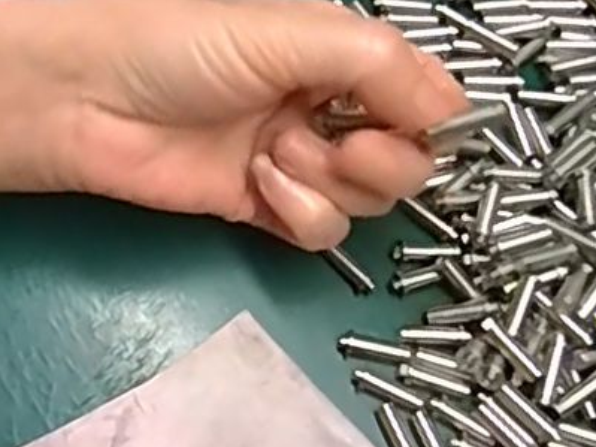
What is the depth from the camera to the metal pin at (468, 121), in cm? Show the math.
Edges: (423, 142), (505, 103)
Real size parallel to the image plane ≈ 2.2 cm
Apparent size = √((505 - 423)² + (142 - 103)²) = 91 px
Focal length ≈ 860 px
Depth = focal length · real size / apparent size = 860 · 2.2 / 91 = 20.8 cm
